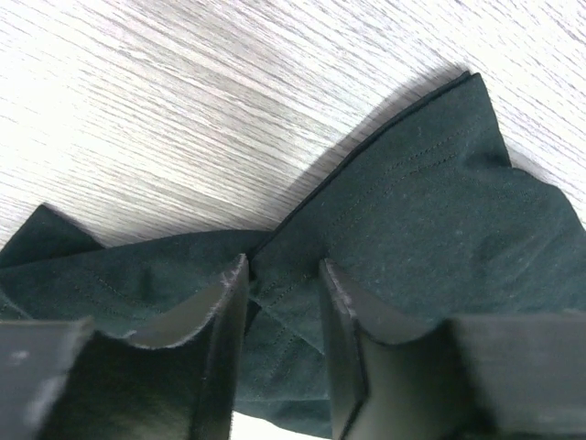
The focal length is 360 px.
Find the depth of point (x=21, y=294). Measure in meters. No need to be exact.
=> 0.13 m
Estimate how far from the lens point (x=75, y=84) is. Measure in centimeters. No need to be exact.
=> 12 cm
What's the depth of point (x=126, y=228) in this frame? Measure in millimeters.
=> 144 mm
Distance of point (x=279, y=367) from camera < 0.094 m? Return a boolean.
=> false
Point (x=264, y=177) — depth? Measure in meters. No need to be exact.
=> 0.14 m
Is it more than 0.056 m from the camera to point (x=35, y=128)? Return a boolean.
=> true
